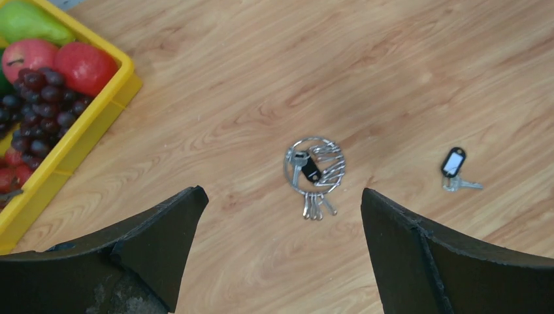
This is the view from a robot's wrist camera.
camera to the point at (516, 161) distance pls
38.2 cm.
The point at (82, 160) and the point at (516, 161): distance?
62.7 cm.
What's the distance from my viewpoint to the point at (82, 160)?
42.7 cm.
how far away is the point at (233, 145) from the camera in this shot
41.5 cm.
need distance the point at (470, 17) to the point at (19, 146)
66.7 cm.
